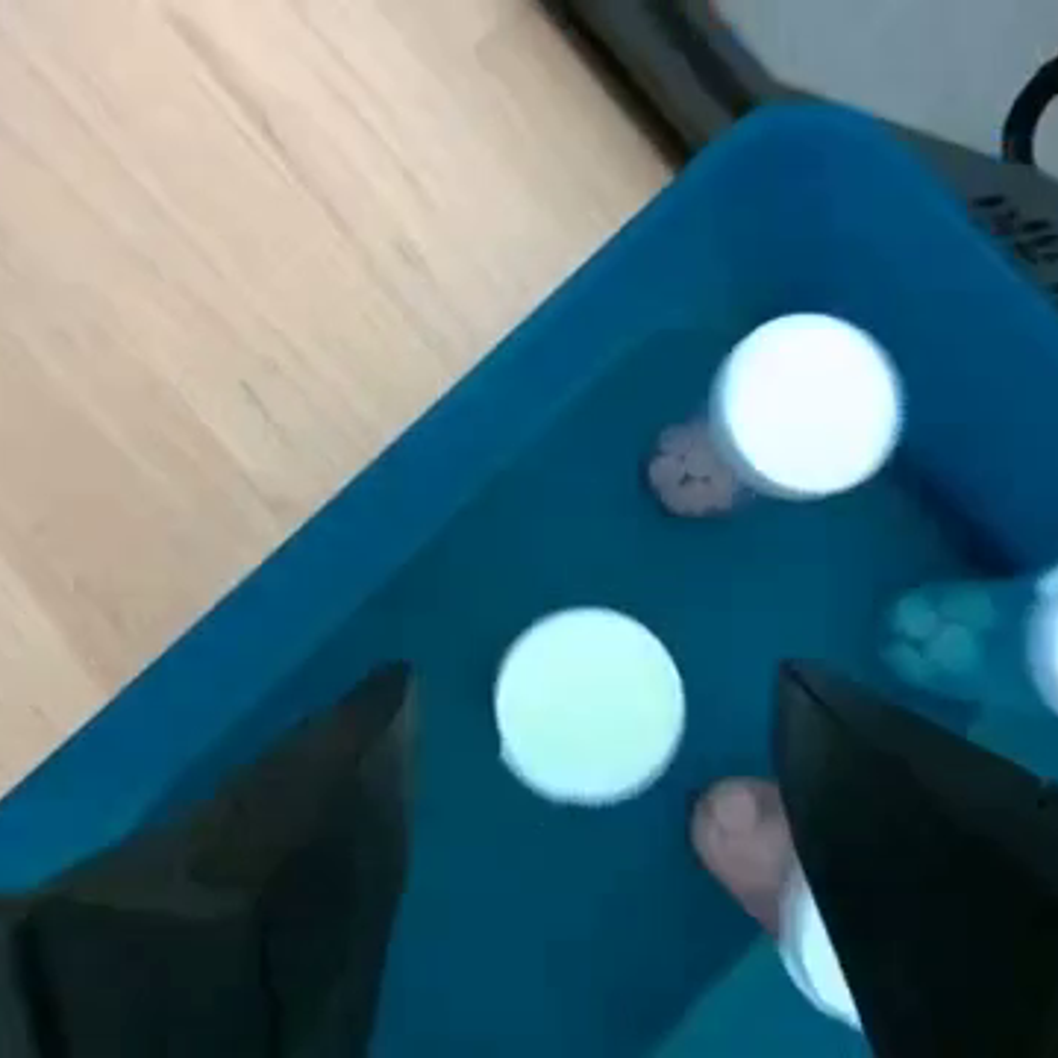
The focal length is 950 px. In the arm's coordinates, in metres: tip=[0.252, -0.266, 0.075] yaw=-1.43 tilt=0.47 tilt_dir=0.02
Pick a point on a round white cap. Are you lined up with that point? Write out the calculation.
Round white cap: at (592, 700)
Going straight down, the gripper lands at: (569, 685)
Offset right in the picture ≈ 0.003 m
Offset up in the picture ≈ -0.002 m
Picture right, in the arm's axes = (cos(yaw), sin(yaw)) = (cos(-1.43), sin(-1.43)) = (0.140, -0.990)
Picture up, in the arm's axes = (-sin(yaw), cos(yaw)) = (0.990, 0.140)
Move = offset right · picture right + offset up · picture up = 0.003 · (0.140, -0.990) + (-0.002) · (0.990, 0.140) = (-0.002, -0.003) m
Goal = tip + move = (0.252, -0.266) + (-0.002, -0.003) = (0.250, -0.269) m
Length of the move = √((-0.002)² + (-0.003)²) = 0.004 m
Lined up (within 0.02 m)? 0.004 < 0.02, so yes
